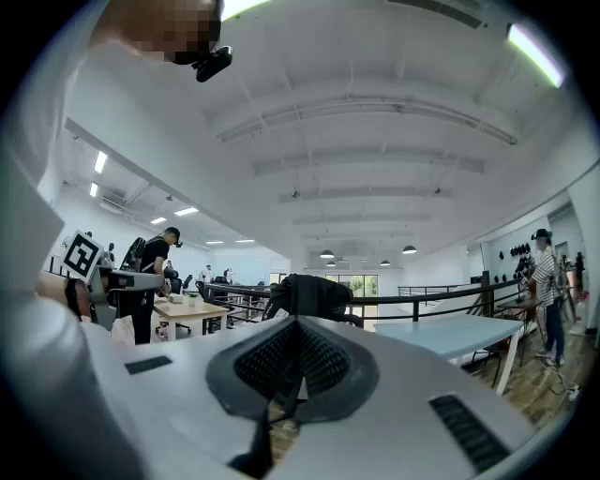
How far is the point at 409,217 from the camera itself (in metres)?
4.370

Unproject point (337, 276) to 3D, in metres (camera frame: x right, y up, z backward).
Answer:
(1.691, -1.500, -6.204)

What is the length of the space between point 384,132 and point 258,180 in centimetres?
286.1

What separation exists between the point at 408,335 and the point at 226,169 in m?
3.296

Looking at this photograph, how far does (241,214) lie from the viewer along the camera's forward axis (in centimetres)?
280.9

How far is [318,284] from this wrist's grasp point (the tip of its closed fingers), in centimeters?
51.5

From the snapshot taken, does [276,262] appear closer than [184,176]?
No

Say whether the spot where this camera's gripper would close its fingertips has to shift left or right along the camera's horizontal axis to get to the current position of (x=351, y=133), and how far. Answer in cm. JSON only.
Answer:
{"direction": "right", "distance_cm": 86.9}

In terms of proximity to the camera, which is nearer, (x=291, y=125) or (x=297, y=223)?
(x=291, y=125)

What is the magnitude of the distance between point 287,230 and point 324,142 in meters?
3.343

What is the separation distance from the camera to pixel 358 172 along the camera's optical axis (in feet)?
9.713

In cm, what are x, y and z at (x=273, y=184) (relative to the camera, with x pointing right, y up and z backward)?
(-70.8, 152.6, -347.8)

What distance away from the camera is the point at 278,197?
4.108 meters

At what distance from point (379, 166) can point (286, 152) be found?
203.9cm

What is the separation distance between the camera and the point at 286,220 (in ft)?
16.534

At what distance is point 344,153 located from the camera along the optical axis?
244.9 centimetres

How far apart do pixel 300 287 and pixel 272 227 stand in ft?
12.132

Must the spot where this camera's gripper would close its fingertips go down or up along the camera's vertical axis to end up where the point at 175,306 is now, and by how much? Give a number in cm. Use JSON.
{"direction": "down", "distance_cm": 66.3}

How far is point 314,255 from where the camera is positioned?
23.021 ft

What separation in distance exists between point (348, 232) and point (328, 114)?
4.852 m

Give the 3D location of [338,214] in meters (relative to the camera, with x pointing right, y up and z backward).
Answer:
(1.374, 1.034, -4.925)

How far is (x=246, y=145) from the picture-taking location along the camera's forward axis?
89.39 inches

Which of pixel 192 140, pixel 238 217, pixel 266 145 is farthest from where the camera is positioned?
pixel 238 217

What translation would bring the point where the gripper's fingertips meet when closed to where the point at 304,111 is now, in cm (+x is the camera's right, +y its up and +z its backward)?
(5.8, 189.8, -144.9)

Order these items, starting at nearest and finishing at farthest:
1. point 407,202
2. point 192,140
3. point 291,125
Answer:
point 192,140
point 291,125
point 407,202

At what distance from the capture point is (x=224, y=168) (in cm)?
217.4
